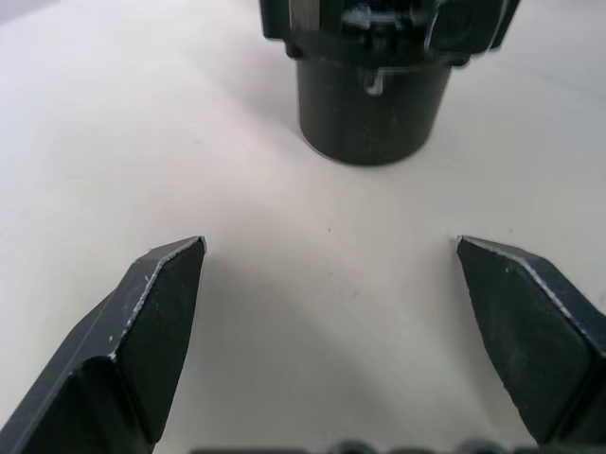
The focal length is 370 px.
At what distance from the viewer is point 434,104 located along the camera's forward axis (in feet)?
0.373

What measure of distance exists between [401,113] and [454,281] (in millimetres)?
50

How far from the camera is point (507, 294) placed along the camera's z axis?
7.7 centimetres

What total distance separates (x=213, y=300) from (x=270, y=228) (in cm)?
2.7

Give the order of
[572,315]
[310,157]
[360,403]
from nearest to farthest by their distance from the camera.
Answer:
[572,315] → [360,403] → [310,157]

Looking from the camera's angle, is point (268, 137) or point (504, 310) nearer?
point (504, 310)

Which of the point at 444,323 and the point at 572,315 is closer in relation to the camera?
the point at 572,315

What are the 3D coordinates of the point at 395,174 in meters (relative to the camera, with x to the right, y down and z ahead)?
(0.030, -0.017, 0.123)

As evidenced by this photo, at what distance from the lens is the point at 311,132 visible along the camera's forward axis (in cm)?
12.9

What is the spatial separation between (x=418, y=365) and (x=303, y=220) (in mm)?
51

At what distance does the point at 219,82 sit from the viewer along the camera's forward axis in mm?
156

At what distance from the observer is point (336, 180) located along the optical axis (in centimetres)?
12.3

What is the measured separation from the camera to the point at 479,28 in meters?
0.072

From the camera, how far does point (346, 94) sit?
10.3 cm

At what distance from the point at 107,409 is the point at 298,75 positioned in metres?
0.101

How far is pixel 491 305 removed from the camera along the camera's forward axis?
8.2cm

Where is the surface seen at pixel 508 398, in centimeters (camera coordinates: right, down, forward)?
(4.6, 3.9, 8.5)

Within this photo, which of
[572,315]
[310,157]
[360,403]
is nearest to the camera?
[572,315]

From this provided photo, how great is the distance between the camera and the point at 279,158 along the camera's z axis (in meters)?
0.131

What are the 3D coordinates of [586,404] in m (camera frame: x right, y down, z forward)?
(0.045, 0.028, 0.059)

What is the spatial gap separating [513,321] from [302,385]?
4.8 cm
